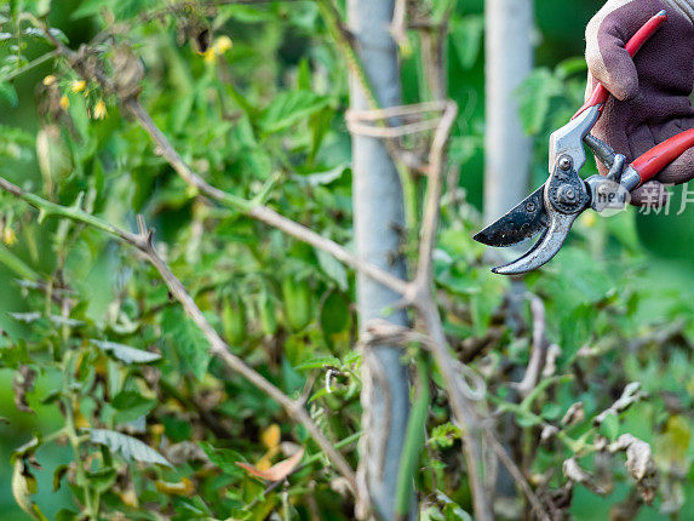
Q1. For this image, determine the depth of the red handle at (688, 141).
A1. 103.9 centimetres

Q2. How far is the brown leather glove at (655, 66) away from the twig at (170, 281)?
A2. 37.3 centimetres

Q3. Range to the twig at (170, 281)?
A3. 108.7 centimetres

